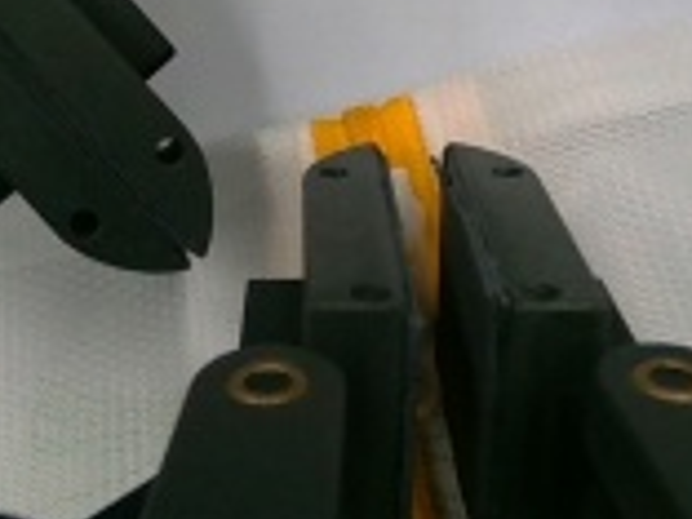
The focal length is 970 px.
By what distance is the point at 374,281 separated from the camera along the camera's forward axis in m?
0.072

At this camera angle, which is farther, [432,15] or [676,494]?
[432,15]

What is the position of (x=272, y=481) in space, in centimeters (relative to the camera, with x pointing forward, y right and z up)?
(5.6, -0.4, -1.2)

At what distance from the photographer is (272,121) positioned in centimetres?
12.9

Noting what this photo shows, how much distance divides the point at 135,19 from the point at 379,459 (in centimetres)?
6.0

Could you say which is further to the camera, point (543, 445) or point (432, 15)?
point (432, 15)

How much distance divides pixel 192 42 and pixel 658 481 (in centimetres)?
10.0

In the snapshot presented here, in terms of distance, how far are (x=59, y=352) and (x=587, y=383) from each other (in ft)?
0.246

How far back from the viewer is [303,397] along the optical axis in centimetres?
6.3

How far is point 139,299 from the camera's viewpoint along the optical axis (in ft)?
0.401

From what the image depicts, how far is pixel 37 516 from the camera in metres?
0.110

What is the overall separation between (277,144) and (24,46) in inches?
1.60

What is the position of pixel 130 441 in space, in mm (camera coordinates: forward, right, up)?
(115, -25, -21)

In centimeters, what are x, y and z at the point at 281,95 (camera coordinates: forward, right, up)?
(13.1, -0.9, 2.3)

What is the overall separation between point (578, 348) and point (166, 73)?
84 millimetres

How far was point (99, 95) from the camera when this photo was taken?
0.097 m

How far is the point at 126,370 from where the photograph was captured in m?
0.119

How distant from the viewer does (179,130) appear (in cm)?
10.0

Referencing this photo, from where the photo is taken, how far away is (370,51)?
0.132m

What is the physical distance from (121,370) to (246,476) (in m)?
0.067
